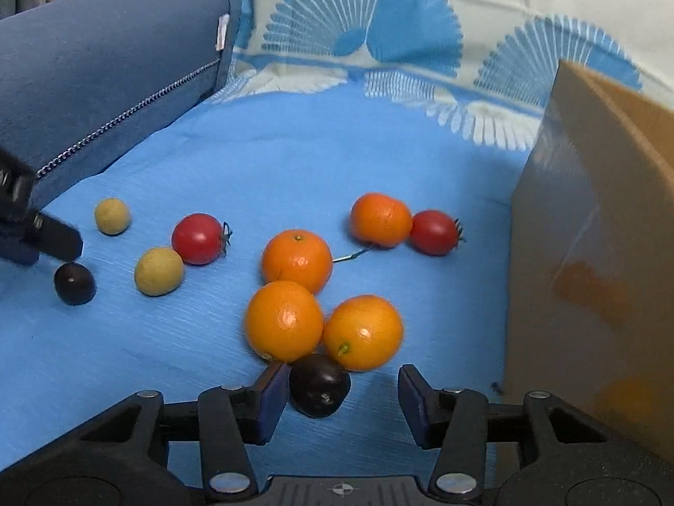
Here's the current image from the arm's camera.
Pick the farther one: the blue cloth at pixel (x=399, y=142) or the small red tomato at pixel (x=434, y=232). The blue cloth.
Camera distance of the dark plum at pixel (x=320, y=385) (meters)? Approximately 0.159 meters.
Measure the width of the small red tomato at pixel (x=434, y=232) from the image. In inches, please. Approximately 1.3 inches.
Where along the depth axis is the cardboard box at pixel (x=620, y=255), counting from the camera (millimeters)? Approximately 107 millimeters.
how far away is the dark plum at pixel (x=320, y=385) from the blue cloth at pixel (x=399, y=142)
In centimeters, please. Approximately 27.1 centimeters.
